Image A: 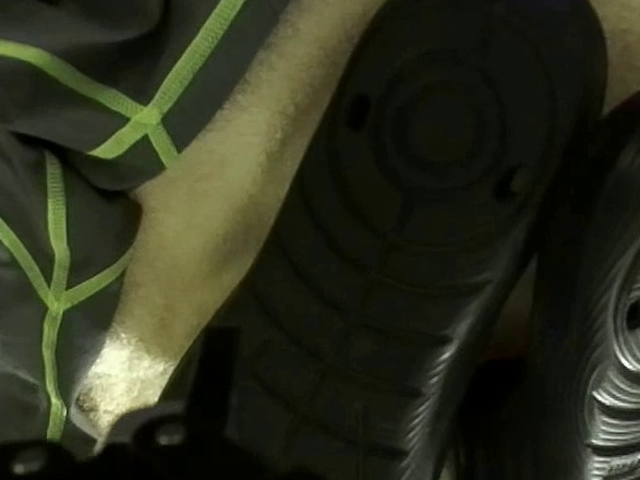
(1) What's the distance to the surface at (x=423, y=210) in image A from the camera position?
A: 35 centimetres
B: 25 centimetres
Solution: B: 25 centimetres
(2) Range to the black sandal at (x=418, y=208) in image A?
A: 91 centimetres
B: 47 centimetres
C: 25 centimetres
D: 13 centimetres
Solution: C: 25 centimetres
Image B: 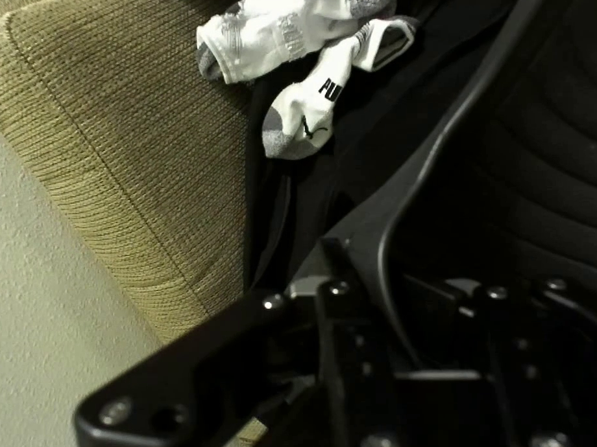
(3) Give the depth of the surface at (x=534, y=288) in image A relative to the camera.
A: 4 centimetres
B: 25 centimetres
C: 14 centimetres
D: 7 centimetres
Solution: B: 25 centimetres
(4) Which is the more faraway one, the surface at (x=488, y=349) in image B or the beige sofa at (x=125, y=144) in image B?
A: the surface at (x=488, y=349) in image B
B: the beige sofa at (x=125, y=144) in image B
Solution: B: the beige sofa at (x=125, y=144) in image B
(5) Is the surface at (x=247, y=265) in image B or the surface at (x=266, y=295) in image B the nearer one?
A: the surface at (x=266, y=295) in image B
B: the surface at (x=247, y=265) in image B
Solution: A: the surface at (x=266, y=295) in image B
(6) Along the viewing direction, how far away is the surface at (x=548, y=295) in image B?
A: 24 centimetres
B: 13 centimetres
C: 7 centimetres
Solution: B: 13 centimetres
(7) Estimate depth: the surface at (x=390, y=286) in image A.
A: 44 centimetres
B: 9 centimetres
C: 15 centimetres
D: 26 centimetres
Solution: D: 26 centimetres
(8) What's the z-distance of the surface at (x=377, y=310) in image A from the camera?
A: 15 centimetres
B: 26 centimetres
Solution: B: 26 centimetres
